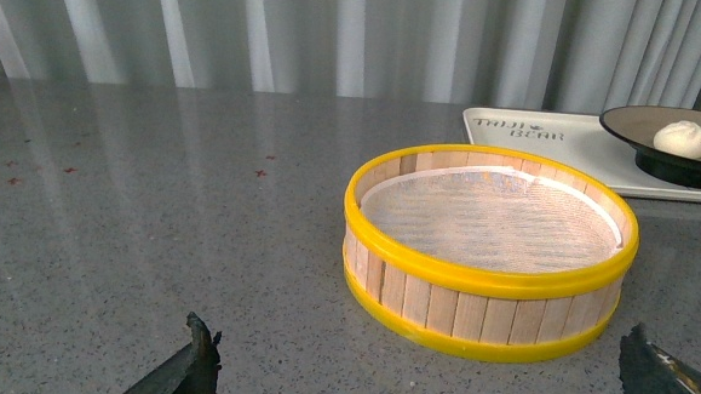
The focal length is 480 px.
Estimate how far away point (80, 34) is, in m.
0.80
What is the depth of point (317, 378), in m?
0.30
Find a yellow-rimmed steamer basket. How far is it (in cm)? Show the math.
Pixel: (459, 309)
Edges: (346, 225), (622, 280)
Size in pixels = √((622 − 346)² + (280 − 225)²) = 281 px
Real size ≈ 18.9 cm
Depth = focal length × real size ÷ size in pixels = 480 × 18.9 ÷ 281 = 32.3 cm
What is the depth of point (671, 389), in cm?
8.3
